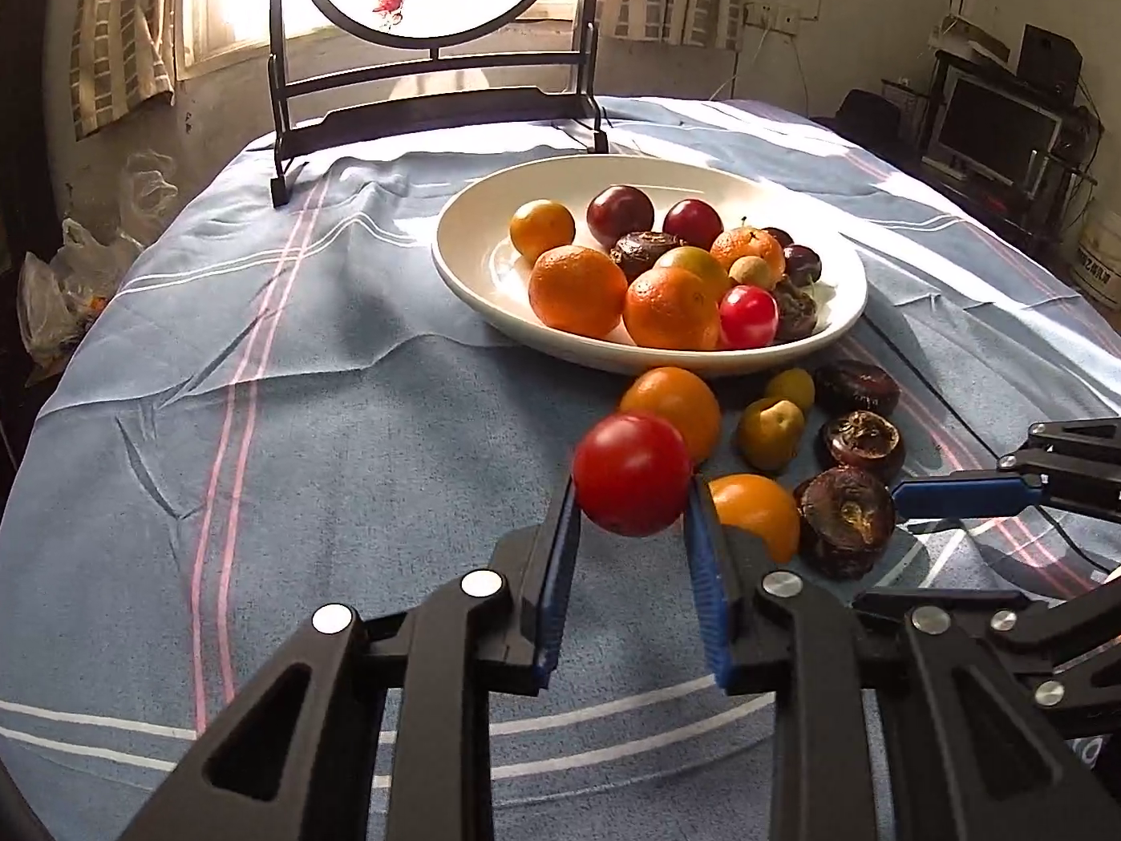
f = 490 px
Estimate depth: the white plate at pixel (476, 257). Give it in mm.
about 270mm

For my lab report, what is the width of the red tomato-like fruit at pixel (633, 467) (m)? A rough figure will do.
about 0.03m

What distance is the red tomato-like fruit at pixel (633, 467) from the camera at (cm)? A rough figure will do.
about 11cm

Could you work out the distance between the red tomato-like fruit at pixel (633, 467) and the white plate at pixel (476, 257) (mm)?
about 204mm

